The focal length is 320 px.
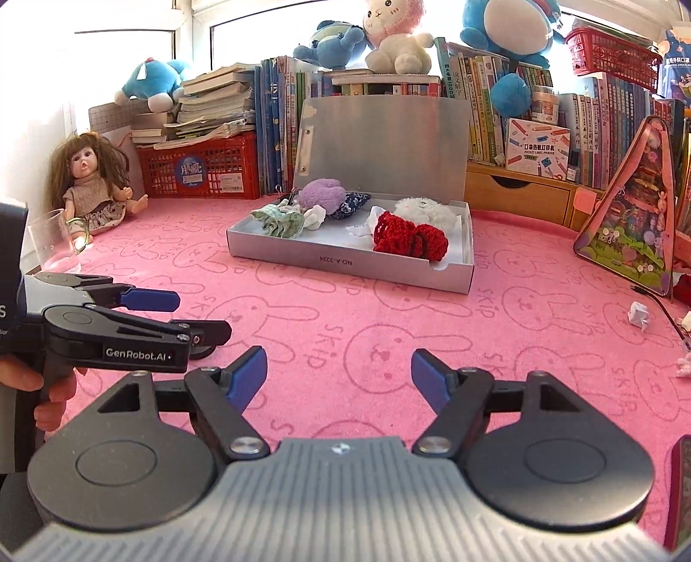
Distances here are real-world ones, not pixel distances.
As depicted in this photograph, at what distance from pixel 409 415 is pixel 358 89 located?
1.833 feet

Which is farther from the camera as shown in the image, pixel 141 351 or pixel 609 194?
pixel 609 194

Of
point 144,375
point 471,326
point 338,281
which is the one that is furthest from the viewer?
point 338,281

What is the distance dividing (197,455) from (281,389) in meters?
0.18

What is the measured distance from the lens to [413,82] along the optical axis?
19.55 inches

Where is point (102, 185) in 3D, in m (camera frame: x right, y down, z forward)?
(-0.508, -0.190, 0.523)

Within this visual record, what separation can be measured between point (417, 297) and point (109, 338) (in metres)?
0.27

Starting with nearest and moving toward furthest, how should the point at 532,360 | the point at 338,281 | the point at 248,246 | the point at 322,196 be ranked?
the point at 532,360 < the point at 338,281 < the point at 248,246 < the point at 322,196

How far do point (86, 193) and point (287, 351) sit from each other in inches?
23.34

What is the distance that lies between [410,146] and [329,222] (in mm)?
198

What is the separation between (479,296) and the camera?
31.9 cm

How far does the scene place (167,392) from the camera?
8.0 cm

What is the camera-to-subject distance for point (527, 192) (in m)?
0.49

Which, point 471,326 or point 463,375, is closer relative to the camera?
point 463,375

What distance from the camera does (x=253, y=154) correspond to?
613 mm

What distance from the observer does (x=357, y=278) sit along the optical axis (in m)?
0.35

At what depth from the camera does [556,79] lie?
43.2 cm

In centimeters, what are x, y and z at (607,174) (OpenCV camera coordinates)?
(50.0, -18.8, 43.0)

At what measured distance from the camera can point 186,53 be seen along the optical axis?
0.74 meters

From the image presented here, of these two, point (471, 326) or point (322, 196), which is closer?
point (471, 326)

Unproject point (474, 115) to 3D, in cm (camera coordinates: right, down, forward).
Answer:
(25.3, -30.3, 52.0)

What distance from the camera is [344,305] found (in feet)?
1.01

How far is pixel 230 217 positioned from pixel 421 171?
343mm
